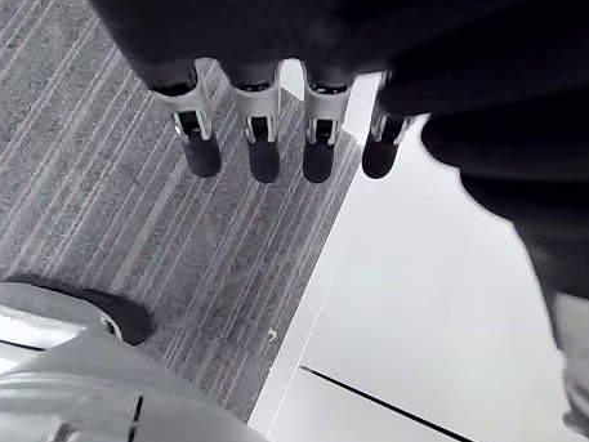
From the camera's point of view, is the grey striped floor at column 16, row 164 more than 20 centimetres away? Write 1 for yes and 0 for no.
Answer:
1
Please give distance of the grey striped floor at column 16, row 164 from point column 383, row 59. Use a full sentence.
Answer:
Taking depth into account, the grey striped floor at column 16, row 164 and point column 383, row 59 are 64.4 centimetres apart.
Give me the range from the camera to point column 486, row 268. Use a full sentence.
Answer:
The distance from the camera to point column 486, row 268 is 34.4 centimetres.
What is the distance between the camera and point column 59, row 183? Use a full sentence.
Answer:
Point column 59, row 183 is at a depth of 59.5 centimetres.
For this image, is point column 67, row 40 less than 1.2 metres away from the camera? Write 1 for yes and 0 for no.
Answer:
1
